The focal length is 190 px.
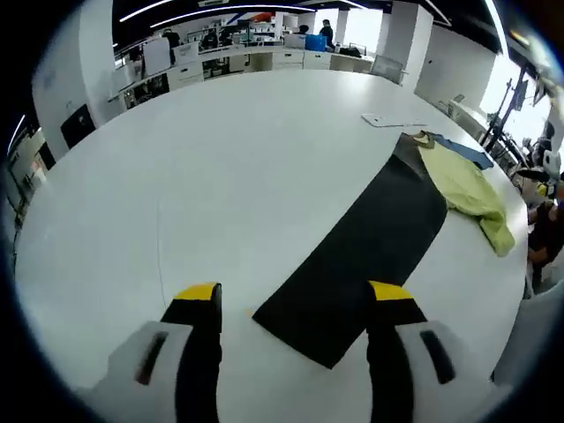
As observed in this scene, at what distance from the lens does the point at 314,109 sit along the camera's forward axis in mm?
384

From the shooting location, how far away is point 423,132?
14.69 inches

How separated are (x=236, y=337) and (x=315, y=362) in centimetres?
7.3

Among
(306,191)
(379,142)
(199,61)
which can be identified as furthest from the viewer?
(199,61)

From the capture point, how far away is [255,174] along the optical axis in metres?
0.249

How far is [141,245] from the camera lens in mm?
181

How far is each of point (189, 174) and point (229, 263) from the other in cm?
15.7

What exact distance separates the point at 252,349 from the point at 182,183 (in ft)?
0.750

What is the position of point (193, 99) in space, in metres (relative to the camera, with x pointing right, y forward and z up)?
(-0.282, 0.456, 0.346)

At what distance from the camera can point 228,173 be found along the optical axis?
25.1 cm

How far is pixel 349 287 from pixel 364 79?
984mm

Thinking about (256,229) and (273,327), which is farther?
(256,229)

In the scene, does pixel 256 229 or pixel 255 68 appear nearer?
pixel 256 229

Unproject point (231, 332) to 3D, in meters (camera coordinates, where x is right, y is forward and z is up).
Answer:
(-0.046, 0.136, -0.108)

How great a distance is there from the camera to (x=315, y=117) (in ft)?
1.179

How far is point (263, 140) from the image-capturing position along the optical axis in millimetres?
298

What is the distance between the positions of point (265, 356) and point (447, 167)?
0.471m

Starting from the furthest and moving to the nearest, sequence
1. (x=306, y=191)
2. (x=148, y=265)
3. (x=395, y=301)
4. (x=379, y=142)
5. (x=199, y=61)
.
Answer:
(x=199, y=61)
(x=379, y=142)
(x=306, y=191)
(x=148, y=265)
(x=395, y=301)

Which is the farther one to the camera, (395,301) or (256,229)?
(256,229)

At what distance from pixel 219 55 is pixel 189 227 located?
7.230 ft

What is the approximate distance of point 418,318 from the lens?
2.41 inches

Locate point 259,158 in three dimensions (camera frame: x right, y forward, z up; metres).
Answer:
(-0.033, 0.269, 0.079)

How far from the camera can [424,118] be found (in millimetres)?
456
